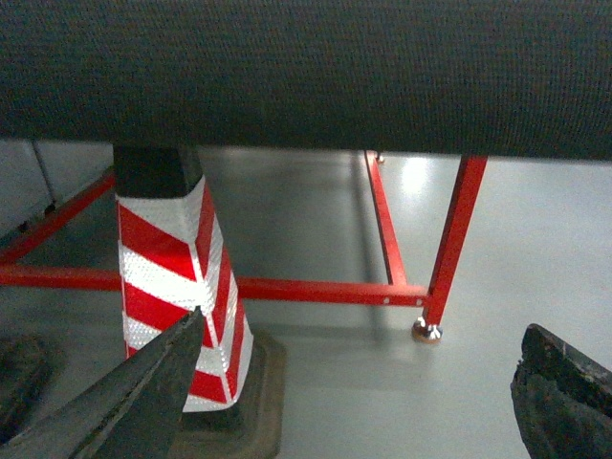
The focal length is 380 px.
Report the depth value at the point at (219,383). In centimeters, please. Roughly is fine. 68 cm
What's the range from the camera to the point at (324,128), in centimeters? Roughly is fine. 15 cm
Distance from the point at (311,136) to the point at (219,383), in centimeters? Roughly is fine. 63 cm
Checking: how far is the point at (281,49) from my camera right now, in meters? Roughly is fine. 0.13 m
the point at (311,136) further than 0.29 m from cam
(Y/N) N
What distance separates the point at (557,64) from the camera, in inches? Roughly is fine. 5 in
